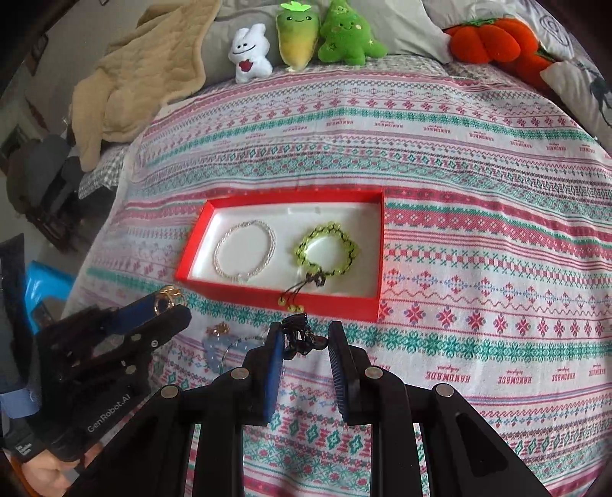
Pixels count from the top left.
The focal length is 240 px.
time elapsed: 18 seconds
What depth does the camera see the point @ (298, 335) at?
11.8 cm

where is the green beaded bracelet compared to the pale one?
the green bracelet is to the right of the pale one, inside the same container.

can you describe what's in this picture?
a black gripper holds a small dark object over a bed with a patterned cover, where a red box with two bracelets sits and plush toys lie near the pillows.

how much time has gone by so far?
18 seconds have gone by.

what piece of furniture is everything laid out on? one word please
bed

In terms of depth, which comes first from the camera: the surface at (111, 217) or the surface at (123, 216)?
the surface at (123, 216)

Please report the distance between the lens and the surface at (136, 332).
11.6 cm

